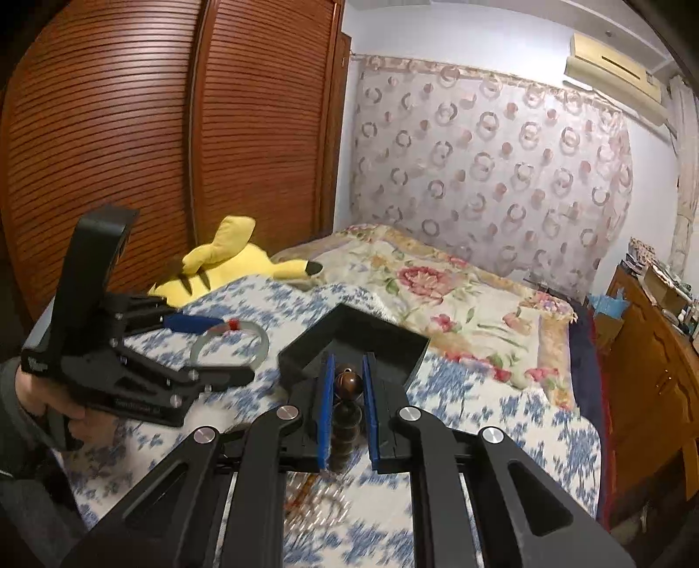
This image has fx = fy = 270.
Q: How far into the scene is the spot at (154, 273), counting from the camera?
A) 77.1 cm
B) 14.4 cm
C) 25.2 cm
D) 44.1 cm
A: A
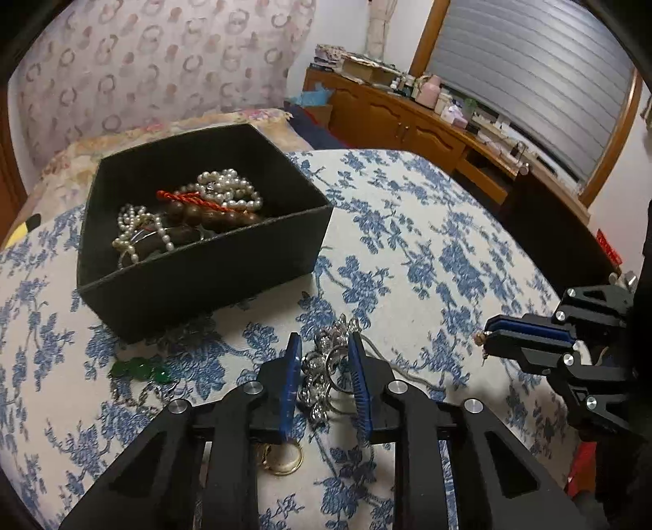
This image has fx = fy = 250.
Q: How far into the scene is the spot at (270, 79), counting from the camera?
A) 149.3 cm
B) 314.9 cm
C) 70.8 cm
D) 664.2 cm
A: A
